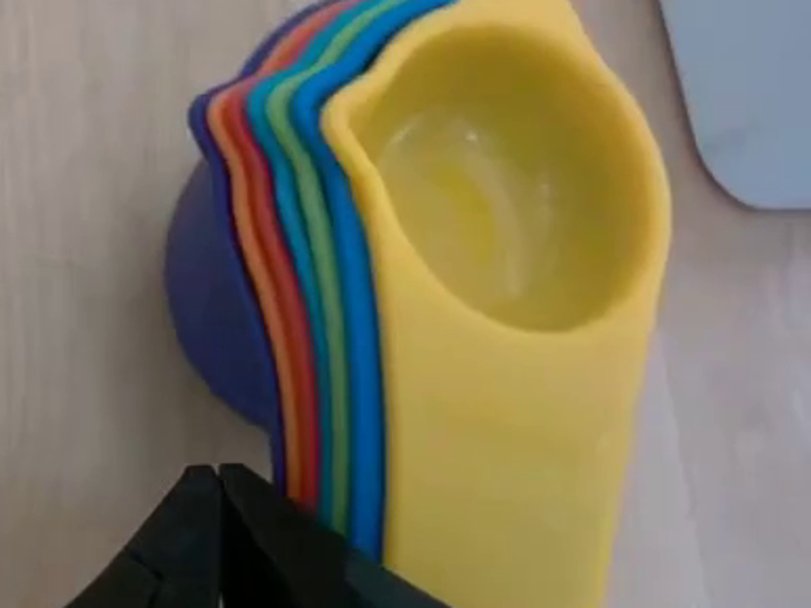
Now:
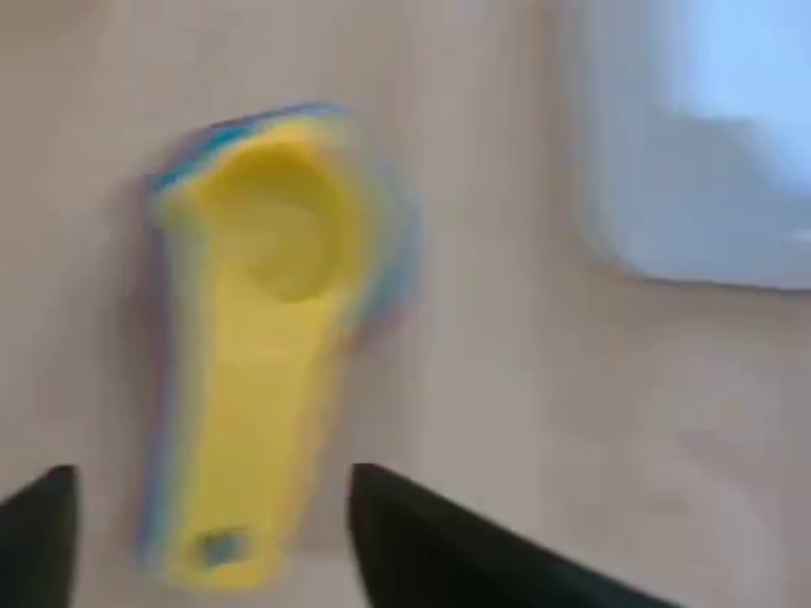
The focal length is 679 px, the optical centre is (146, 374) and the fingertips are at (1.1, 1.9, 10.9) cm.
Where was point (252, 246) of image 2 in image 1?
[419, 221]
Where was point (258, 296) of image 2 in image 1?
[478, 321]
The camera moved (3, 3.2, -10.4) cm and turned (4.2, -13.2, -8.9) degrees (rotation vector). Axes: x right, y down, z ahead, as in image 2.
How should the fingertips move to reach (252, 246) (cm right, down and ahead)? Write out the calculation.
Match in image 1: (419, 221)
Lens distortion: small
Without the rotation = (419, 221) rotated by (-4.2, 13.2, 8.9) degrees = (638, 318)
Shift in x = 638 − 252 = 386 px
Pixels from centre = 638 − 146 = 492 px
Depth = (focal length × move right − pixels from centre × move ahead) ÷ shift = (679 × 3 − 492 × (-10.4)) ÷ 386 = (2037 − (-5116.8)) ÷ 386 = 7153.8 ÷ 386 = 18.5 cm
Right of the camera = (x − centre x) × depth ÷ focal length = (252 − 146) × 18.5 ÷ 679 = 2.9 cm
Down from the camera = (y − centre y) × depth ÷ focal length = (246 − 374) × 18.5 ÷ 679 = -3.5 cm
Offset = (right, down, depth) − fingertips = (2.9, -3.5, 18.5) − (1.1, 1.9, 10.9) = (1.8, -5.4, 7.6) cm
Between the fingers? no
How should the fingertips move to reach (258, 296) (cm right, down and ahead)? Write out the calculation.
Match in image 1: (478, 321)
Lens distortion: small
Without the rotation = (478, 321) rotated by (-4.2, 13.2, 8.9) degrees = (701, 440)
Shift in x = 701 − 258 = 443 px
Pixels from centre = 701 − 146 = 555 px
Depth = (focal length × move right − pixels from centre × move ahead) ÷ shift = (679 × 3 − 555 × (-10.4)) ÷ 443 = (2037 − (-5772)) ÷ 443 = 7809 ÷ 443 = 17.6 cm
Right of the camera = (x − centre x) × depth ÷ focal length = (258 − 146) × 17.6 ÷ 679 = 2.9 cm
Down from the camera = (y − centre y) × depth ÷ focal length = (296 − 374) × 17.6 ÷ 679 = -2.0 cm
Offset = (right, down, depth) − fingertips = (2.9, -2.0, 17.6) − (1.1, 1.9, 10.9) = (1.8, -3.9, 6.7) cm
Between the fingers? no
